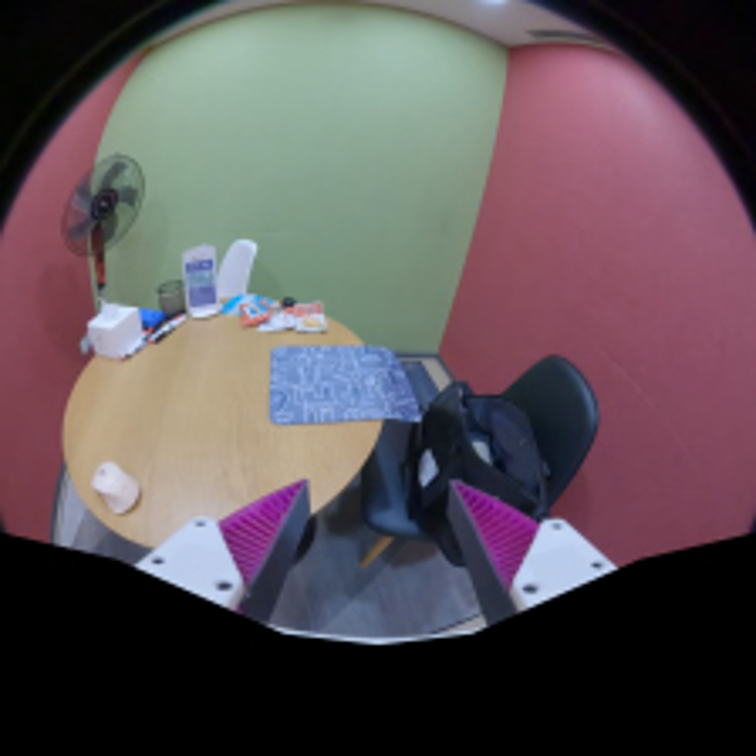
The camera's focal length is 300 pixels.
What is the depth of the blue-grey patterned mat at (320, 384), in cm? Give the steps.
Physical size ≈ 29.7 cm
Opposite edges: (270, 386), (408, 381)
Size in pixels = √((408 − 270)² + (386 − 381)²) = 138 px
Depth = focal length × physical size / size in pixels = 300 × 29.7 / 138 = 64.6 cm
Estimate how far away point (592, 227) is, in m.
0.835
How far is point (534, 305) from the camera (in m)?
1.237
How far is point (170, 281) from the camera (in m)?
0.681
